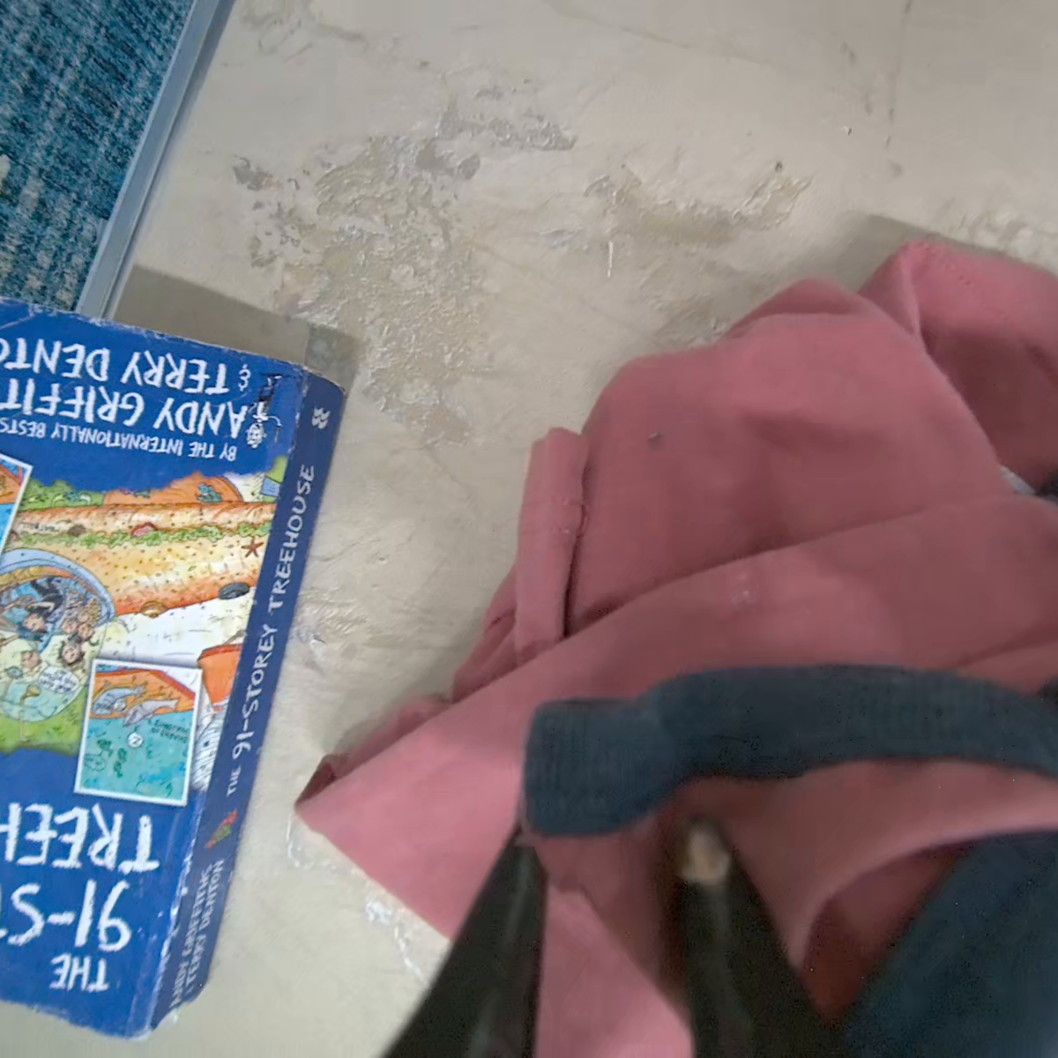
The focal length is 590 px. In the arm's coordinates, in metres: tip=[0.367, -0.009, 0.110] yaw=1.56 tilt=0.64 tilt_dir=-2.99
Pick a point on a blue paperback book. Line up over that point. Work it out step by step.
Blue paperback book: at (38, 642)
Going straight down, the gripper lands at: (645, 736)
Gap right in the image: about -0.192 m
Gap up in the image: about 0.028 m
Image right, in the arm's axes = (cos(yaw), sin(yaw)) = (cos(1.56), sin(1.56)) = (0.011, 1.000)
Image up, in the arm's axes = (-sin(yaw), cos(yaw)) = (-1.000, 0.011)
Move = gap right * image right + gap up * image up = -0.192 * (0.011, 1.000) + 0.028 * (-1.000, 0.011) = (-0.030, -0.192) m
New position = tip + move = (0.367, -0.009) + (-0.030, -0.192) = (0.337, -0.201) m
Length of the move = sqrt((-0.030)^2 + (-0.192)^2) = 0.194 m
Lined up before moving (within 0.02 m)? 0.194 >= 0.02, so no
